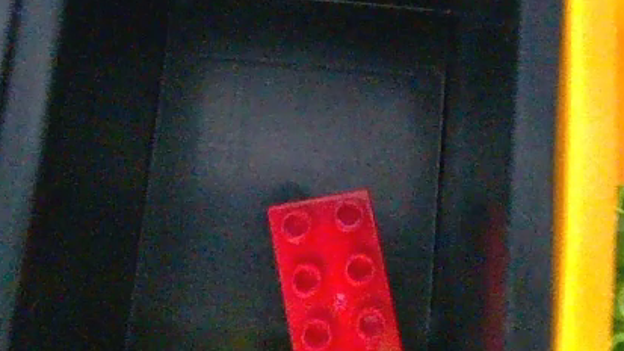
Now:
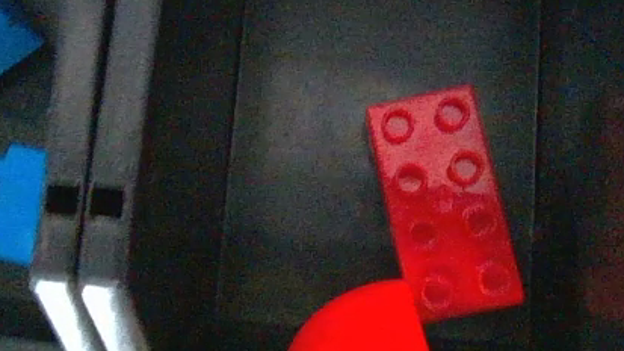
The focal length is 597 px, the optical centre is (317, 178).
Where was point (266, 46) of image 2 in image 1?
[179, 136]
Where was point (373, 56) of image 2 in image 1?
[282, 150]
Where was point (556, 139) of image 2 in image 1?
[449, 241]
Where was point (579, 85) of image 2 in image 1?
[464, 198]
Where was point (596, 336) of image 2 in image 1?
out of view
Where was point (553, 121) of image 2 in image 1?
[448, 222]
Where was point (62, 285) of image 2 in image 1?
out of view
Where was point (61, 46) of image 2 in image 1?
out of view
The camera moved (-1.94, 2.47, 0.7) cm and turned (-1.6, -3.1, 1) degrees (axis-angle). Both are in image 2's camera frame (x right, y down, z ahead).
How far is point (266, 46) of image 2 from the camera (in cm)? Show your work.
Match in image 1: (179, 136)
Lens distortion: small
Corrected for the turn = (179, 136) rotated by (1.6, 3.1, -1) degrees = (212, 122)
Parallax in y = 122 - 46 = 76 px
Pixels from centre = 122 - 178 = -56 px
Depth = (focal length * move down - pixels from centre * move ahead) / parallax = (597 * 2.47 - (-56) * 0.7) / 76 = (1474.59 - (-39.2)) / 76 = 1513.79 / 76 = 19.9 cm
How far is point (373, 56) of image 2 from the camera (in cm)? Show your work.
Match in image 1: (282, 150)
Lens distortion: small
Corrected for the turn = (282, 150) rotated by (1.6, 3.1, -1) degrees = (314, 134)
Parallax in y = 134 - 56 = 78 px
Pixels from centre = 134 - 178 = -44 px
Depth = (focal length * move down - pixels from centre * move ahead) / parallax = (597 * 2.47 - (-44) * 0.7) / 78 = (1474.59 - (-30.8)) / 78 = 1505.39 / 78 = 19.3 cm
